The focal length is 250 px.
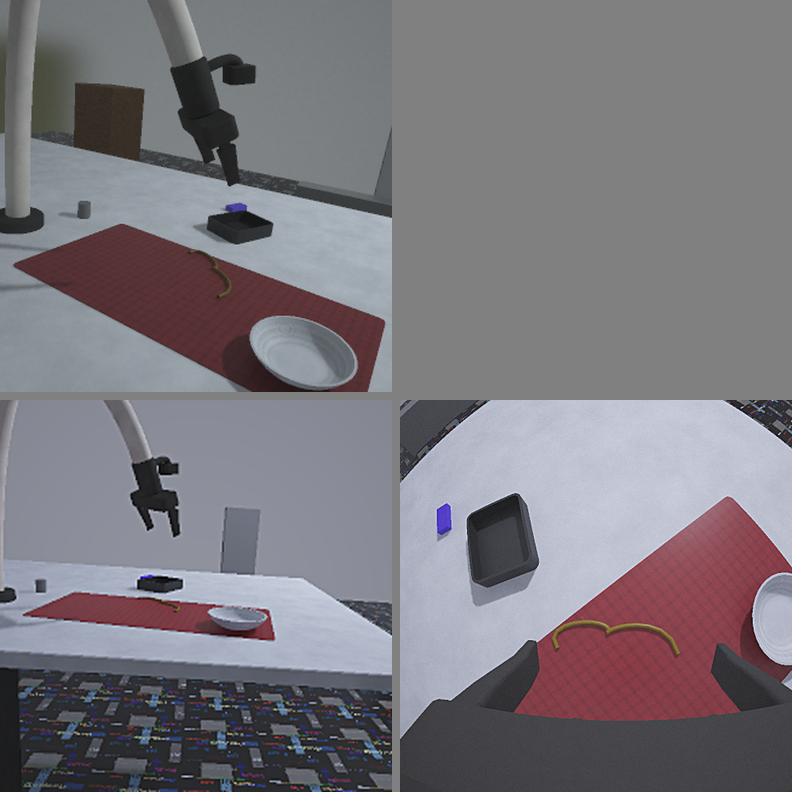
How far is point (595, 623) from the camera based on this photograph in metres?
0.29

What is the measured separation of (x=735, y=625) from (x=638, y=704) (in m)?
0.15

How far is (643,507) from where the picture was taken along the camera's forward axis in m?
0.32

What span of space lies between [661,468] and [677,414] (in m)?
0.15

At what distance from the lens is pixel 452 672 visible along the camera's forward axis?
310 mm

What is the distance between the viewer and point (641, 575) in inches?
11.80

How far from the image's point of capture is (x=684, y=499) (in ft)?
1.03

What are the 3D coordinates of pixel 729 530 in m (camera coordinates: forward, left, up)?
(0.296, -0.182, 0.091)

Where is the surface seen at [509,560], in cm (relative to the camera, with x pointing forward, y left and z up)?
(32.5, 11.9, 4.9)

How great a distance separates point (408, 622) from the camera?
33.7 cm

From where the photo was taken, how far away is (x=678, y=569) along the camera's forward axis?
29.5 centimetres

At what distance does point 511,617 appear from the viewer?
0.31 m

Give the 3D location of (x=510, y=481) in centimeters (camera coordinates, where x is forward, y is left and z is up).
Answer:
(35.7, 14.1, 18.6)

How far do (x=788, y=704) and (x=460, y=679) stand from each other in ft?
1.21

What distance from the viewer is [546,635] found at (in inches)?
11.84

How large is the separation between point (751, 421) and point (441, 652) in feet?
2.25
